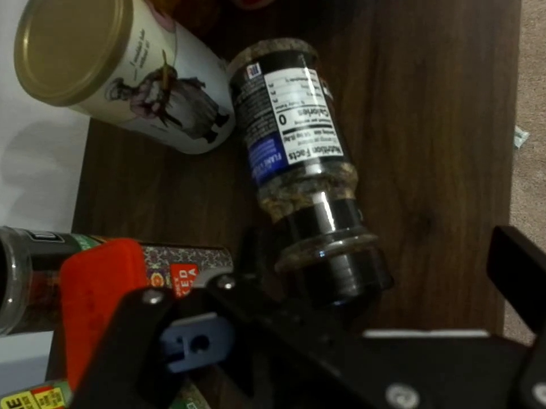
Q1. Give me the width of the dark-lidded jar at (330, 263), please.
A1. 4.6 centimetres

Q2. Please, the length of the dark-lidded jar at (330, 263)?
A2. 13.0 centimetres

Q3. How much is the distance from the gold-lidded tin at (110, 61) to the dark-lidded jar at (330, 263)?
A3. 12.7 centimetres

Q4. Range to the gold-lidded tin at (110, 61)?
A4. 17.7 centimetres

